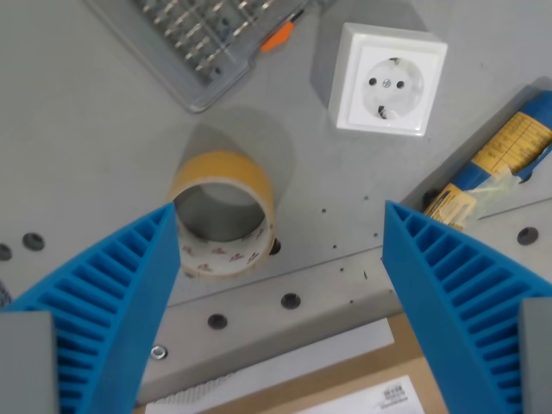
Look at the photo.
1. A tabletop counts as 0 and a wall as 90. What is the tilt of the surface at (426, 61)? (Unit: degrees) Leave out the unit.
2
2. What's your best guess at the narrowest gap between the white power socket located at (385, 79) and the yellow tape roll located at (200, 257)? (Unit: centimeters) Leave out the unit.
7
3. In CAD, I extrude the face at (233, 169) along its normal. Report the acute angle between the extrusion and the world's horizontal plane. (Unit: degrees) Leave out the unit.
1
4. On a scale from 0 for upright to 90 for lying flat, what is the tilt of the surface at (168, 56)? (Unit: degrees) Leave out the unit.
86
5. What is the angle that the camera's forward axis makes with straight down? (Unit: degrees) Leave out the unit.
26
